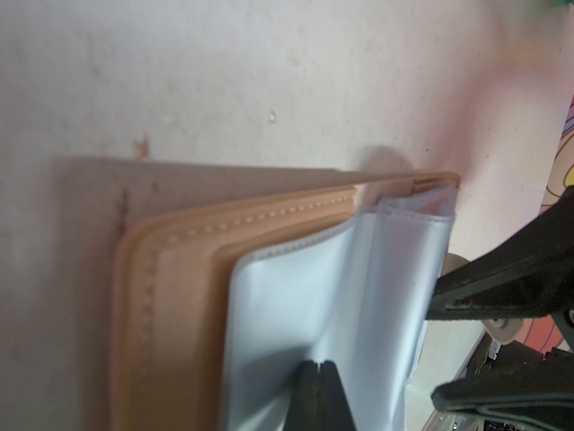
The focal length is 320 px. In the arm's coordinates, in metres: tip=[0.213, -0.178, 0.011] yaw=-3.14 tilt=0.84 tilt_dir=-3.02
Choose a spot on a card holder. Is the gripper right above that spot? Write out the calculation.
Card holder: pixel (173, 314)
Going straight down, the gripper lands at: (300, 373)
Error right in the image ≈ -0.034 m
Error up in the image ≈ 0.044 m
Image right, in the arm's axes = (cos(yaw), sin(yaw)) = (cos(-3.14), sin(-3.14)) = (-1.000, -0.002)
Image up, in the arm's axes = (-sin(yaw), cos(yaw)) = (0.002, -1.000)
Move = error right · image right + error up · image up = -0.034 · (-1.000, -0.002) + 0.044 · (0.002, -1.000) = (0.034, -0.044) m
Goal = tip + move = (0.213, -0.178) + (0.034, -0.044) = (0.247, -0.222) m
Distance to move = √(0.034² + (-0.044)²) = 0.056 m
Lined up (within 0.02 m)? 0.056 ≥ 0.02, so no
